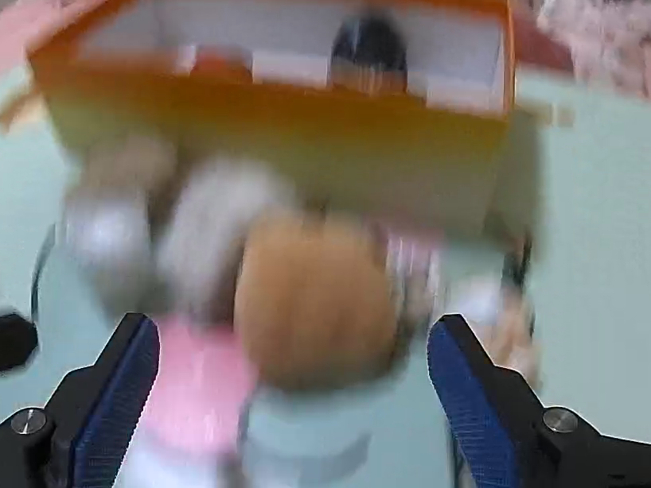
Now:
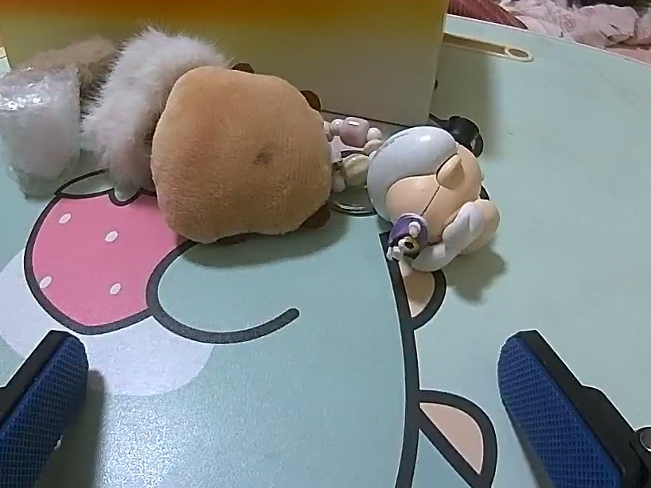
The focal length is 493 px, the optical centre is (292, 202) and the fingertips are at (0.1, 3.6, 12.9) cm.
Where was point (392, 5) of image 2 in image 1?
[455, 136]
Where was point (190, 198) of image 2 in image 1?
[274, 364]
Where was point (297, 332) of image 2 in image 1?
[365, 468]
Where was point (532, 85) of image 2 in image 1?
[580, 164]
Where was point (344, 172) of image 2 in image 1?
[406, 320]
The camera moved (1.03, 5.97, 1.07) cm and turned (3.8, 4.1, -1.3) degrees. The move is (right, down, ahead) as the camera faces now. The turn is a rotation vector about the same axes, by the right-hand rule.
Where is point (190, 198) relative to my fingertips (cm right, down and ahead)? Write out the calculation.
In image 1: (274, 364)
Lens distortion: small
Corrected for the turn = (274, 364) rotated by (-3.8, -4.1, 1.3) degrees = (233, 401)
Shift in y = 401 - 198 = 203 px
Pixels from centre = 401 - 202 = 199 px
Depth = (focal length · move down - pixels from centre · move ahead) / shift = (493 · 5.97 - 199 · 1.07) / 203 = (2943.21 - 212.93) / 203 = 2730.28 / 203 = 13.4 cm
Right of the camera = (x - centre x) · depth / focal length = (190 - 292) · 13.4 / 493 = -2.8 cm
Down from the camera = (y - centre y) · depth / focal length = (198 - 202) · 13.4 / 493 = -0.1 cm
From the fingertips = (right, down, depth) - fingertips = (-2.8, -0.1, 13.4) - (0.1, 3.6, 12.9) = (-2.9, -3.7, 0.5) cm
Between the fingers? no
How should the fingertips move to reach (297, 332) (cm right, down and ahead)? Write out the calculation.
In image 1: (365, 468)
Lens distortion: too large to triangulate
Depth ≈ 12.2 cm
Right of the camera = (x - centre x) · depth / focal length = (297 - 292) · 12.2 / 493 = 0.1 cm
Down from the camera = (y - centre y) · depth / focal length = (332 - 202) · 12.2 / 493 = 3.2 cm
From the fingertips = (right, down, depth) - fingertips = (0.1, 3.2, 12.2) - (0.1, 3.6, 12.9) = (0.0, -0.4, -0.7) cm
Between the fingers? yes
